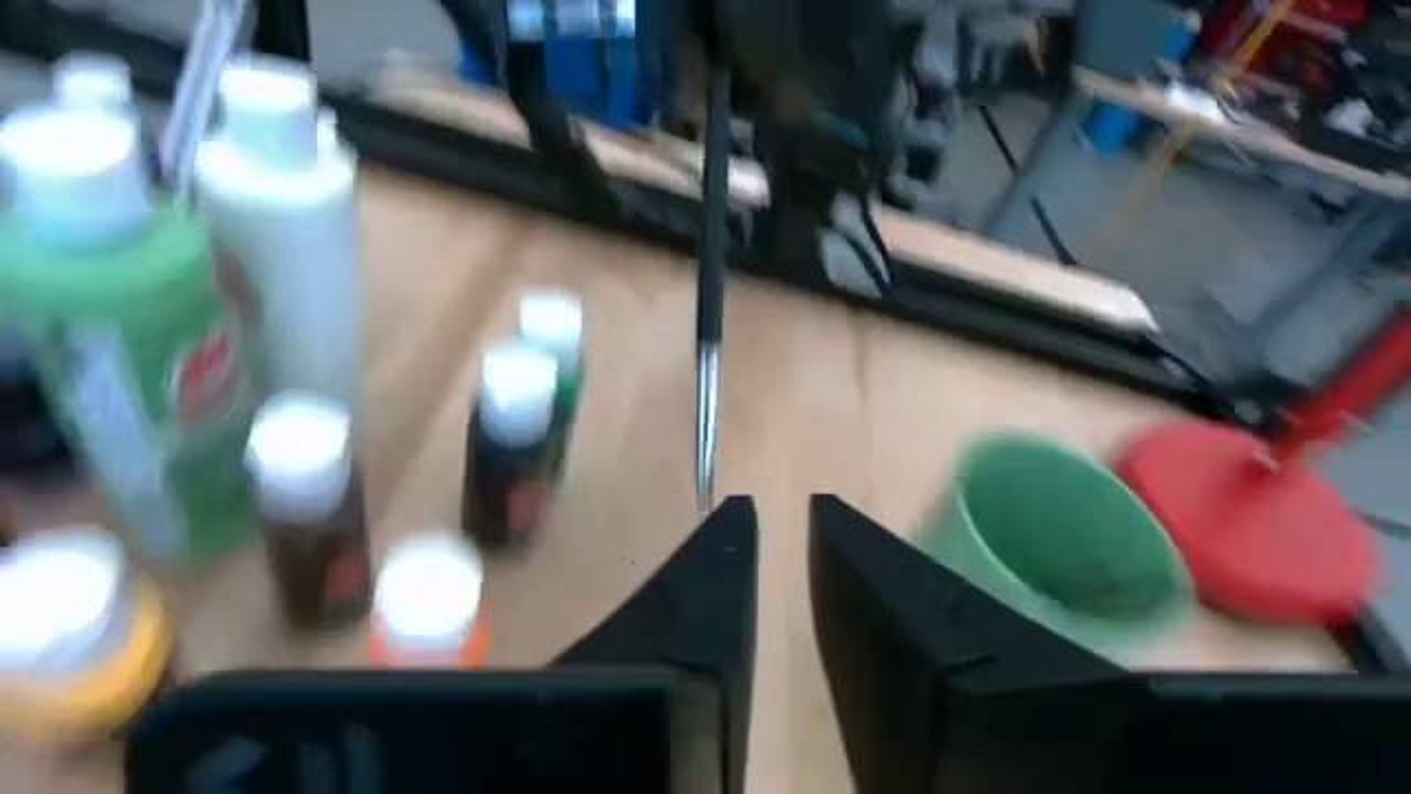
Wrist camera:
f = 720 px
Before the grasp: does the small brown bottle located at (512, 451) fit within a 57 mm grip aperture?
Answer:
Yes
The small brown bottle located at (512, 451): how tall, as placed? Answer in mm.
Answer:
101
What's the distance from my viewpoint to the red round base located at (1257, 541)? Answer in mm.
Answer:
405
